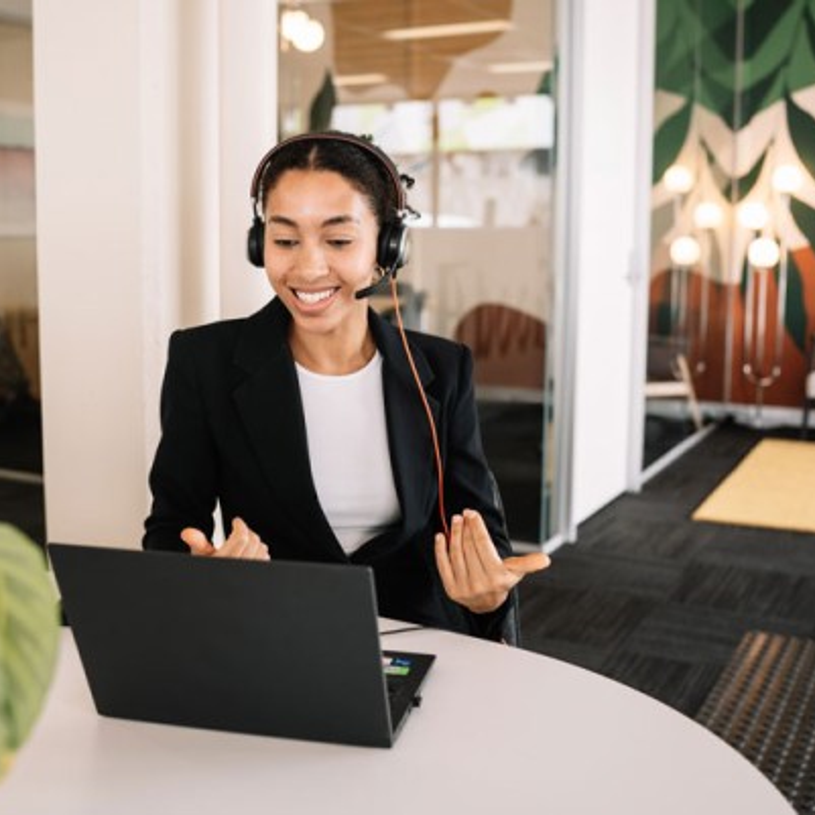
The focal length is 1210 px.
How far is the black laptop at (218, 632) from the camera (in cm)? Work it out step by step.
Endpoints: (72, 634), (434, 661)
Physical span ≈ 34.9 cm
Apparent span = sqrt((434 - 72)^2 + (661 - 634)^2) = 363 px
Distance = focal length * physical span / apparent span = 1210 * 34.9 / 363 = 116.3 cm
